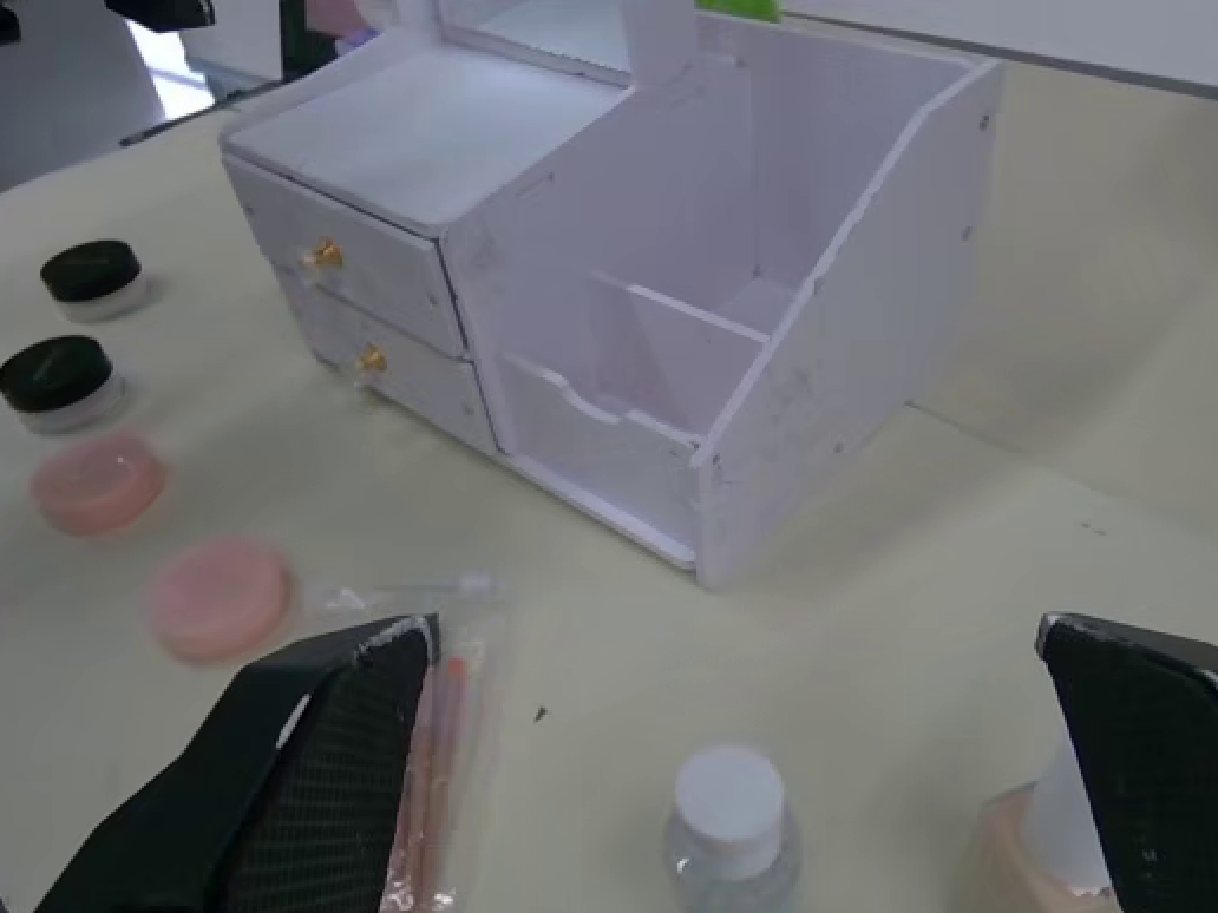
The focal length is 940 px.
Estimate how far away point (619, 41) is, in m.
0.39
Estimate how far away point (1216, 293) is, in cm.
45.4
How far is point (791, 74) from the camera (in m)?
0.38
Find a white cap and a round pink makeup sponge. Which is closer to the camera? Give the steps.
White cap: pixel (732, 800), depth ≈ 18.4 cm
Round pink makeup sponge: pixel (218, 600), depth ≈ 36.8 cm
Compare the depths: 18.4 < 36.8
Answer: white cap
